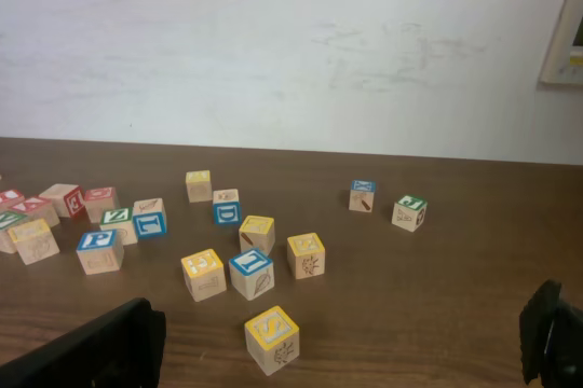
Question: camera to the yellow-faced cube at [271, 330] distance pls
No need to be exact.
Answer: 0.26m

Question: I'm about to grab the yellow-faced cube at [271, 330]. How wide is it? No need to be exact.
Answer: 0.04m

